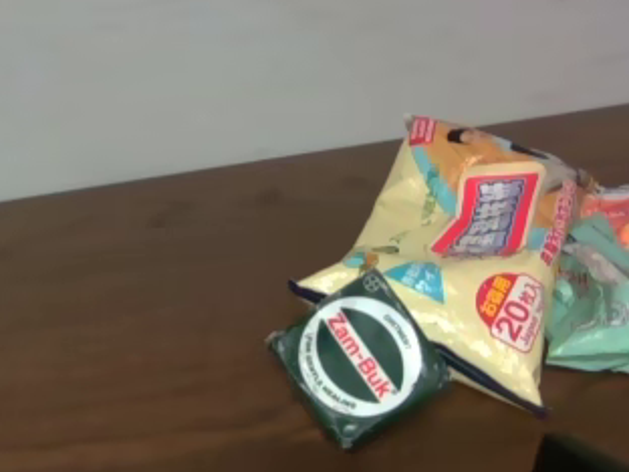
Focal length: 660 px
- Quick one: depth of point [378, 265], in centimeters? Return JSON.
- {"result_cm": 35.7}
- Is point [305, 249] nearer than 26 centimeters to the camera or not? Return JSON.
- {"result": false}
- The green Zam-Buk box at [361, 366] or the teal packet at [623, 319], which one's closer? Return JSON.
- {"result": "green Zam-Buk box"}
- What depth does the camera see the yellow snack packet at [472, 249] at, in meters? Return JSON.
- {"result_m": 0.388}
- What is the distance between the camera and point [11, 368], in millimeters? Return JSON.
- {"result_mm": 370}
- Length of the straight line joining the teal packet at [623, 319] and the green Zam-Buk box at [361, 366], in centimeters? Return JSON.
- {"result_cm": 14.1}
